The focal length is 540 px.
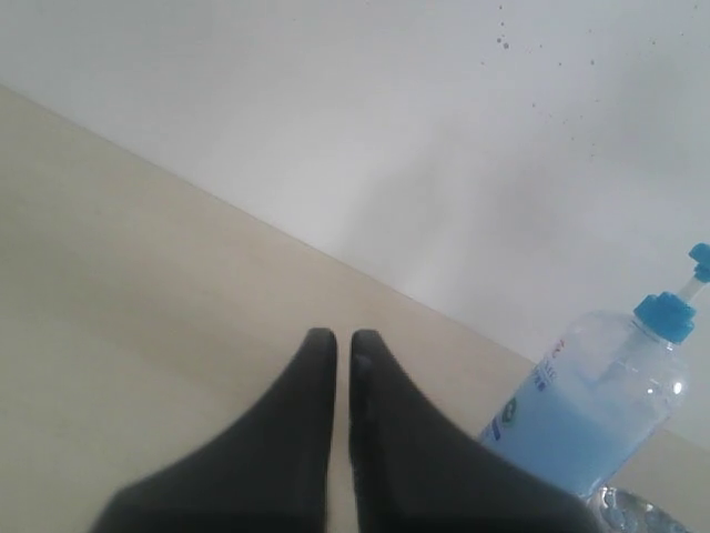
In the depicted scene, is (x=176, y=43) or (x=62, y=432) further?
(x=176, y=43)

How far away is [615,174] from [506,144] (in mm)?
114

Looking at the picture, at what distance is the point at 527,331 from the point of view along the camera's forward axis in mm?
657

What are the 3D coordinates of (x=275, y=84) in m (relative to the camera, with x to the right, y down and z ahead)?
(-0.082, -0.167, 0.584)

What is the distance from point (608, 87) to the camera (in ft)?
1.75

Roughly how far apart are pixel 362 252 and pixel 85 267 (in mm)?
307

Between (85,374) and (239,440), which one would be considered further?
(85,374)

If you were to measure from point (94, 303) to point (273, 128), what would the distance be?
0.28m

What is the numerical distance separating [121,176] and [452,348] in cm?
40.6

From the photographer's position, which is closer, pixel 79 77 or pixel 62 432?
pixel 62 432

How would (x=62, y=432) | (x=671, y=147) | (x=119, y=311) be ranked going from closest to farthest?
(x=62, y=432) < (x=119, y=311) < (x=671, y=147)

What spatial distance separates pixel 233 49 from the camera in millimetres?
577

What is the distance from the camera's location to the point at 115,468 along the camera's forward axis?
1.009 ft

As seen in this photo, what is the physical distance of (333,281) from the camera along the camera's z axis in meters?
0.61

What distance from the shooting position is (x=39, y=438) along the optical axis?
30.2cm

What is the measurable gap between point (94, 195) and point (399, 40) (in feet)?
1.10

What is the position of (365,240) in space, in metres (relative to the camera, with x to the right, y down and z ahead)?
(0.015, -0.002, 0.642)

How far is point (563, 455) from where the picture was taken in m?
0.37

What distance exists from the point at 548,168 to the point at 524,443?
11.75 inches

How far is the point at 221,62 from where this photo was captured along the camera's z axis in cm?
58.4

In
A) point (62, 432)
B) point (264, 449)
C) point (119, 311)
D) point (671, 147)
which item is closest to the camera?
point (264, 449)

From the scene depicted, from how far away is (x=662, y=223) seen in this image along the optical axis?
0.58 m

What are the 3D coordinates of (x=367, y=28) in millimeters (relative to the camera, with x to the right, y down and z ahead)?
(15, -212, 546)
